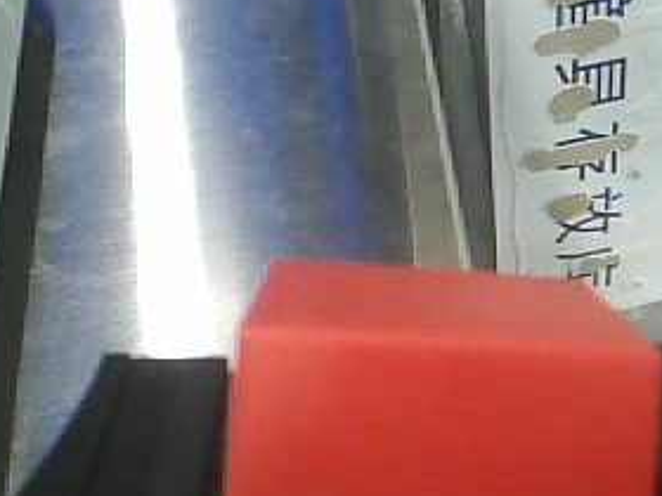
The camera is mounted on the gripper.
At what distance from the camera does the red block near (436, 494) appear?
about 92 millimeters

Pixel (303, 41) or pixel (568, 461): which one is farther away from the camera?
pixel (303, 41)

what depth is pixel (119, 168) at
about 364 millimeters

